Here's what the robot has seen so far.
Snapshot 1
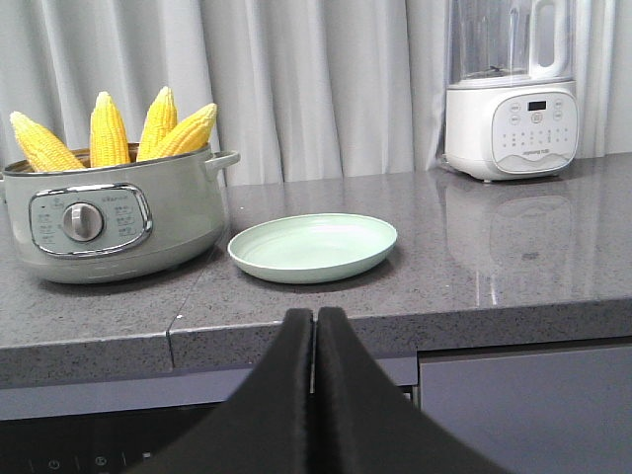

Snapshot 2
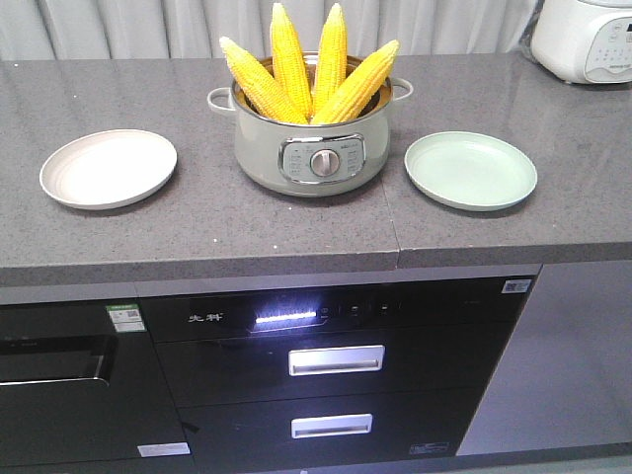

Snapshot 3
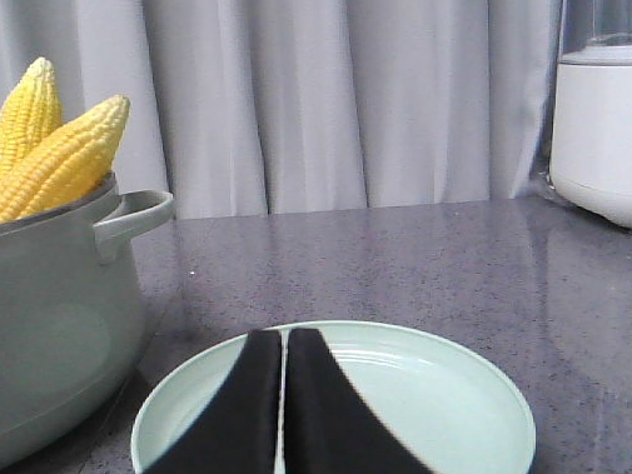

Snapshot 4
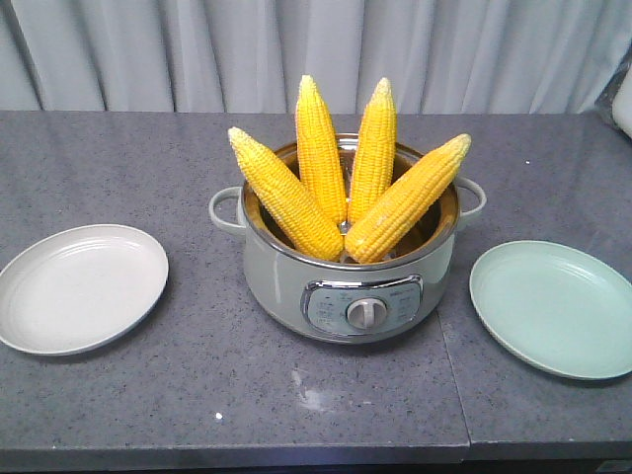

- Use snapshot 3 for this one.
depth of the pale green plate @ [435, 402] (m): 0.352
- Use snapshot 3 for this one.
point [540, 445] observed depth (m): 0.332
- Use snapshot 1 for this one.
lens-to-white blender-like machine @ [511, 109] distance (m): 0.809
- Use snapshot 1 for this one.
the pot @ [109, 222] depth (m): 0.504
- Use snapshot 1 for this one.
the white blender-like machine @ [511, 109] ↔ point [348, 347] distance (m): 0.806
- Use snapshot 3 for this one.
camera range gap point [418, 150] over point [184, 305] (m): 0.259
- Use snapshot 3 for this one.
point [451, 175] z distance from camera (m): 0.791
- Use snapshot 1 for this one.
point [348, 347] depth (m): 0.096
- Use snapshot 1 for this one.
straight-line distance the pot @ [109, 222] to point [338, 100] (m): 0.628
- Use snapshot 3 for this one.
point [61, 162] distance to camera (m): 0.348
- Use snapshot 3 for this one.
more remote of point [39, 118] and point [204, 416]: point [39, 118]
